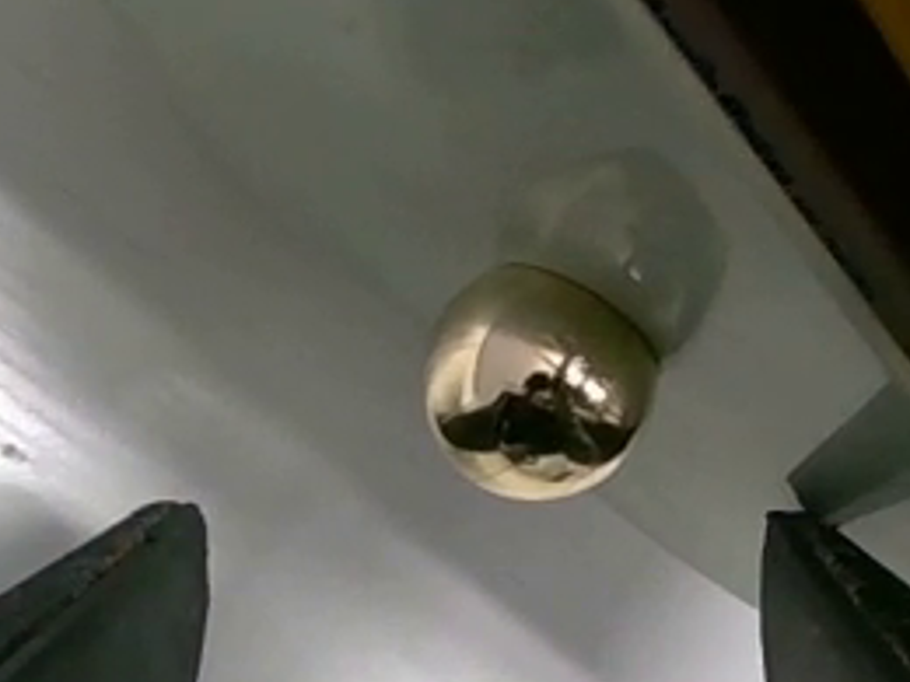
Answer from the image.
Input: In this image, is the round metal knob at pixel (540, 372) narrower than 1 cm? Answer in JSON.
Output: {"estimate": false}
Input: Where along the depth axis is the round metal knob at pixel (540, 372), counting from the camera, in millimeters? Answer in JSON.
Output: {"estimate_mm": 138}
